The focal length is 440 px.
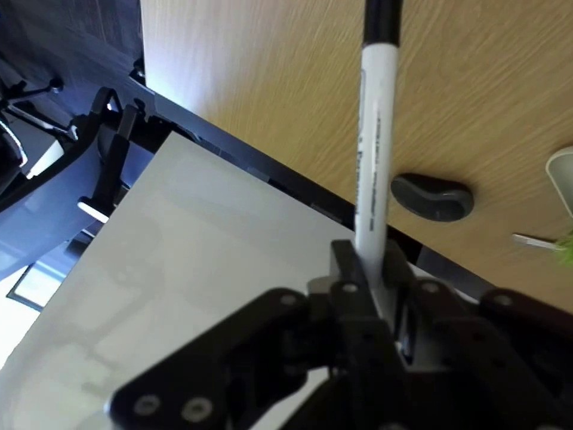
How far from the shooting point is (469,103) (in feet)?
1.307

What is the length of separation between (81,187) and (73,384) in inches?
34.15

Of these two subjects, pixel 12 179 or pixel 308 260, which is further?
pixel 12 179

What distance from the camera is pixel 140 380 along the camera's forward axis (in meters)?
0.090

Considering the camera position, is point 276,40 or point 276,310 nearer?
point 276,310

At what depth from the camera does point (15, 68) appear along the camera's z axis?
260.6 cm

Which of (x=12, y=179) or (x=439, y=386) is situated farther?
(x=12, y=179)

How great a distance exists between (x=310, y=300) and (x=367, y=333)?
32 mm

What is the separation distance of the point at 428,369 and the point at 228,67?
1.515 ft

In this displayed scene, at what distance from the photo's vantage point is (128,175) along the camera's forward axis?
1.660 m

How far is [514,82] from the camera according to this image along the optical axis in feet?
1.186

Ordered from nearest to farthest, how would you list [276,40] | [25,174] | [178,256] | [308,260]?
[276,40]
[178,256]
[308,260]
[25,174]

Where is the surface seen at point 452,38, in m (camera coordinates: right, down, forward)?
(0.133, -0.142, 0.351)

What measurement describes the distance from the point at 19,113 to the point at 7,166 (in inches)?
21.62

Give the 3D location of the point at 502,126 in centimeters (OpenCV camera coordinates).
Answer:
(20.0, -8.2, 40.5)

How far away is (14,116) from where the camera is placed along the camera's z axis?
295.7cm

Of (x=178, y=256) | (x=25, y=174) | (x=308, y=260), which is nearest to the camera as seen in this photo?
(x=178, y=256)

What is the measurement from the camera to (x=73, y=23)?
1927 mm

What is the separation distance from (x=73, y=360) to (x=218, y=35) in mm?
575

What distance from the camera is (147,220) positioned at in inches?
31.18

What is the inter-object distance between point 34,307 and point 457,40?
317.2 cm

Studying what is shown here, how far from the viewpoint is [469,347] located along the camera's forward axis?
0.094 metres

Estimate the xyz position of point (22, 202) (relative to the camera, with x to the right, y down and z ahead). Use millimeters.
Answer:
(-791, -37, 1319)
